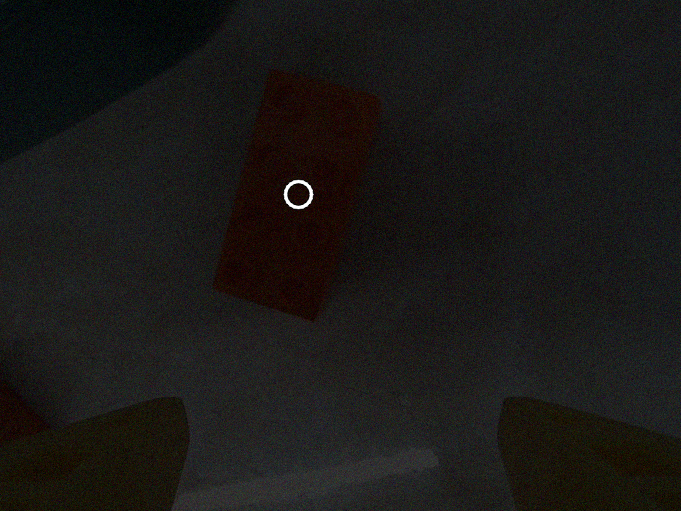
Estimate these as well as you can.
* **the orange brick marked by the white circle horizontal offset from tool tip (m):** left: 0.01
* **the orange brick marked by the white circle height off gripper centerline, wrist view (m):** up: 0.04
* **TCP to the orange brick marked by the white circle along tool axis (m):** 0.04
